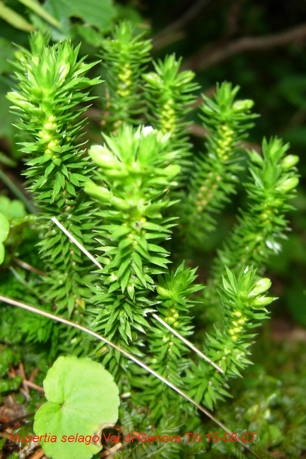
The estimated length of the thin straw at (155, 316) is 5.3cm.
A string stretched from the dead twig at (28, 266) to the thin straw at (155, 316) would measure 4.5cm.
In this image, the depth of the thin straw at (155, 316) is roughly 11.4cm.
